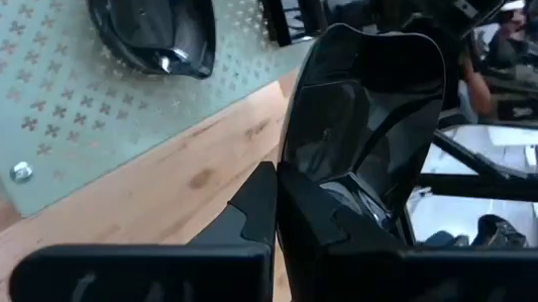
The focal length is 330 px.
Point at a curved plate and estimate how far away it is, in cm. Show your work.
Location: (366, 99)
Edges: (339, 181), (391, 34)
Span in pixels = √((391 − 339)² + (181 − 34)²) = 156 px
True span ≈ 6.3 cm
Distance from the camera = focal length × true span / span in pixels = 330 × 6.3 / 156 = 13.3 cm
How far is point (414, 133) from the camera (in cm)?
14.3
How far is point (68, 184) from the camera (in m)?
0.182
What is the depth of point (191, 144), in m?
0.405
